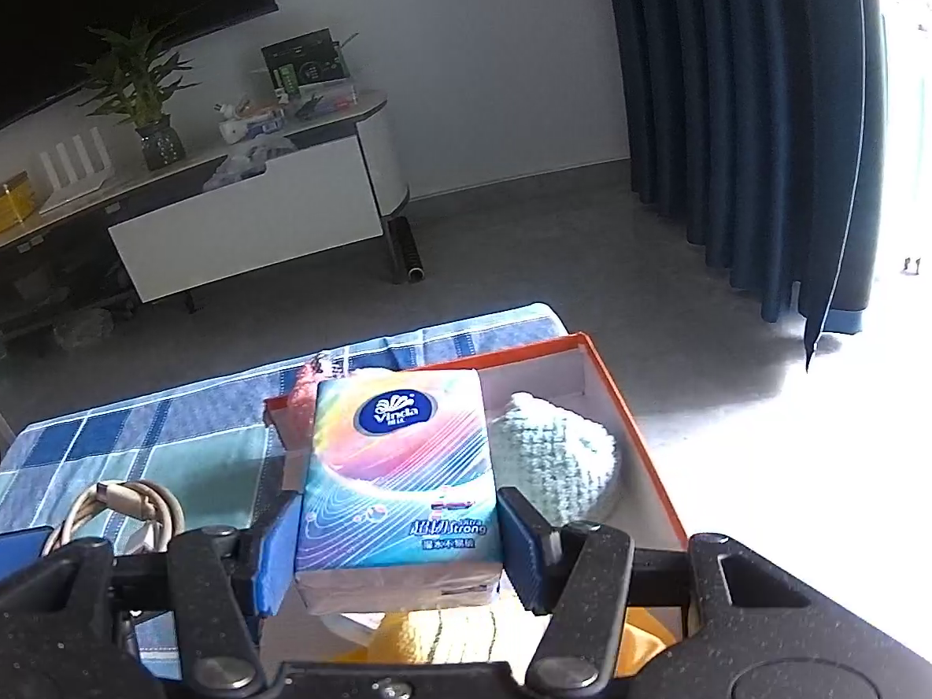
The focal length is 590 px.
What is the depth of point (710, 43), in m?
0.868
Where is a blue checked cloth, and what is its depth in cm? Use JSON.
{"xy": [201, 437], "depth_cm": 47.5}
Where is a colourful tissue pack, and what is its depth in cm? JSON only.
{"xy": [397, 526], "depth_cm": 12.7}
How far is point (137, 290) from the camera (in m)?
1.276
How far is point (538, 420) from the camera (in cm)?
29.5
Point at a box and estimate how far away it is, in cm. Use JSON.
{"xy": [4, 206], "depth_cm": 138.8}
